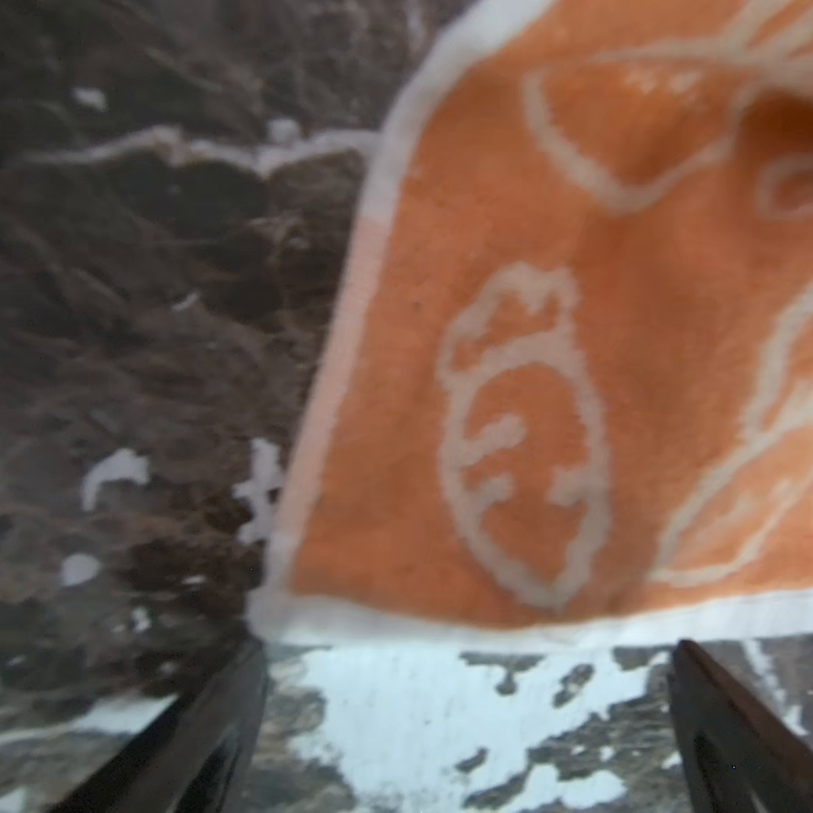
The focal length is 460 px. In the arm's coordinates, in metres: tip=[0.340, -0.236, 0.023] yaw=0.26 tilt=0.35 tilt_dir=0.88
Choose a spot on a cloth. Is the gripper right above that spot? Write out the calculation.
Cloth: at (607, 481)
Where the gripper would land: (442, 629)
Gap right in the picture ≈ 0.036 m
Gap up in the picture ≈ 0.032 m
Picture right, in the arm's axes = (cos(yaw), sin(yaw)) = (cos(0.26), sin(0.26)) = (0.966, 0.257)
Picture up, in the arm's axes = (-sin(yaw), cos(yaw)) = (-0.257, 0.966)
Move = gap right · picture right + gap up · picture up = 0.036 · (0.966, 0.257) + 0.032 · (-0.257, 0.966) = (0.027, 0.040) m
Goal = tip + move = (0.340, -0.236) + (0.027, 0.040) = (0.367, -0.196) m
Length of the move = √(0.027² + 0.040²) = 0.048 m
Lined up (within 0.02 m)? 0.048 ≥ 0.02, so no
